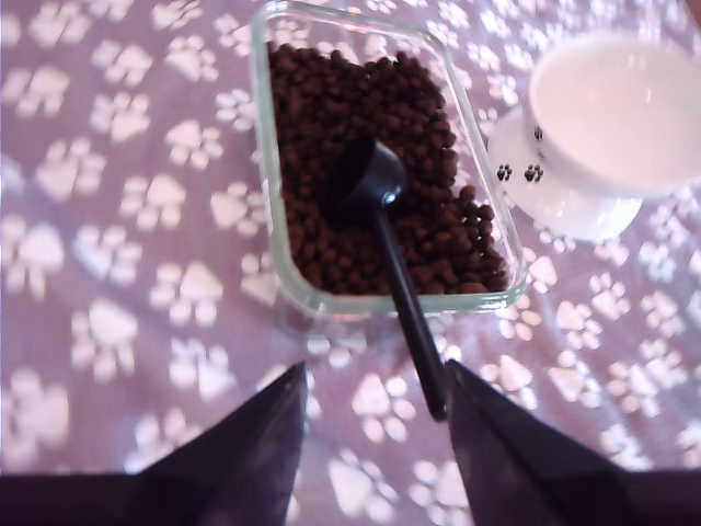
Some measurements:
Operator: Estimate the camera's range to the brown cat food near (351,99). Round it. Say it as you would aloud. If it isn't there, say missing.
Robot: eleven inches
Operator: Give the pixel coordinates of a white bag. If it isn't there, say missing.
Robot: missing
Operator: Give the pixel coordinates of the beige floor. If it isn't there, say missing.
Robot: missing
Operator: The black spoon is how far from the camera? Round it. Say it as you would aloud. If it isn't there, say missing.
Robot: nine inches
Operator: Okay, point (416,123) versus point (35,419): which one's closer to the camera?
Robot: point (35,419)
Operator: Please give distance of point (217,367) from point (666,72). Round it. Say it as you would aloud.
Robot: fourteen inches
